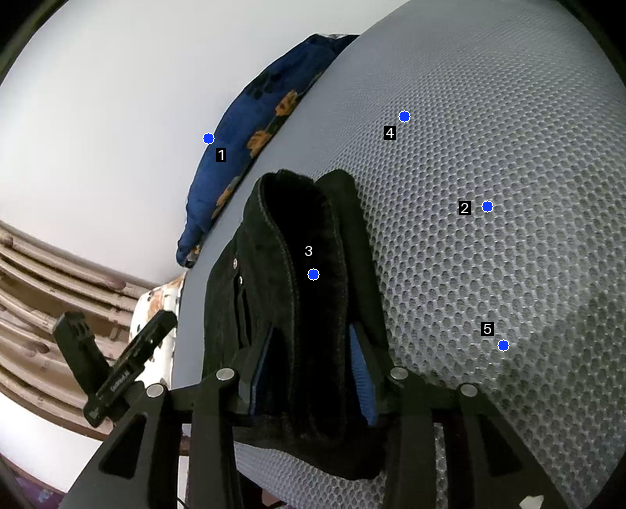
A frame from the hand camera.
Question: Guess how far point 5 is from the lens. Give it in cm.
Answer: 6.8

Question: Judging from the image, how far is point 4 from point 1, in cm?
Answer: 55.2

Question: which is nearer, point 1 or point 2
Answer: point 2

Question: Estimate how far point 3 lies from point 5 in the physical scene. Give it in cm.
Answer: 10.1

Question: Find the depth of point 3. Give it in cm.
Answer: 13.1

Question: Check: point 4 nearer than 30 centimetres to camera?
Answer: yes

